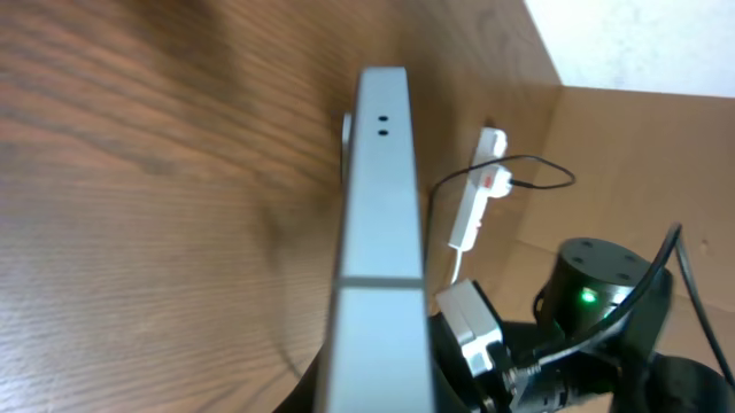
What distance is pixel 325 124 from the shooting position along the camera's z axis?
0.327m

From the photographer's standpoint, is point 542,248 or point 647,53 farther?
point 542,248

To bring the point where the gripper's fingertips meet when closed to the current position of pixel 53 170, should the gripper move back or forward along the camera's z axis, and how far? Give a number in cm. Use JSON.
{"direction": "forward", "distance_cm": 9.0}

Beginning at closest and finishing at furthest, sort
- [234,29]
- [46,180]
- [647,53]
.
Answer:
[46,180] < [234,29] < [647,53]

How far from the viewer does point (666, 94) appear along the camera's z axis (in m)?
0.830

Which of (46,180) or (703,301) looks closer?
(46,180)

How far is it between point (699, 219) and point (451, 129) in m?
0.650

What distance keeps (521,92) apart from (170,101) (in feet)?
2.188

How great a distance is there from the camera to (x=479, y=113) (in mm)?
582

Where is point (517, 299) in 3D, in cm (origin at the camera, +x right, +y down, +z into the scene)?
(38.9, 24.6, 98.6)

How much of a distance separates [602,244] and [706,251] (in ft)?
2.436

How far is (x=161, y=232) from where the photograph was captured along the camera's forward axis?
23.9 cm

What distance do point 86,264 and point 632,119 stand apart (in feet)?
3.417

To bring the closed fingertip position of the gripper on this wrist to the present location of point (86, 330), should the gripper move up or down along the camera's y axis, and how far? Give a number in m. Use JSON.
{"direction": "down", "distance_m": 0.040}

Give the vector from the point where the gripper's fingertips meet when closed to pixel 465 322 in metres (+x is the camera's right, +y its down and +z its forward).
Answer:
(0.051, 0.027, 0.101)

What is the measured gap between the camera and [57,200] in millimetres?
191

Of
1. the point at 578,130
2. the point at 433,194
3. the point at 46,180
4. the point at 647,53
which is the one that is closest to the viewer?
the point at 46,180

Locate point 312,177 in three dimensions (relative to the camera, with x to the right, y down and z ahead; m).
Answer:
(-0.051, -0.027, 0.333)

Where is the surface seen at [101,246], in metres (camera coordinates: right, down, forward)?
(-0.155, 0.022, 0.213)

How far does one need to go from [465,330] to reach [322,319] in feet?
0.800

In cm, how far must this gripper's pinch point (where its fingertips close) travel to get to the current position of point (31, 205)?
19.2

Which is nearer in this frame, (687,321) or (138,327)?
(138,327)

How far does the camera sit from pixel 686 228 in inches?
31.26

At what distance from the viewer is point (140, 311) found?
0.242 m

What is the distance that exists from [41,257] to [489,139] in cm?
56.7

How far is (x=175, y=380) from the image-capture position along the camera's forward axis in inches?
10.96

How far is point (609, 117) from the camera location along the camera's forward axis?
35.19 inches
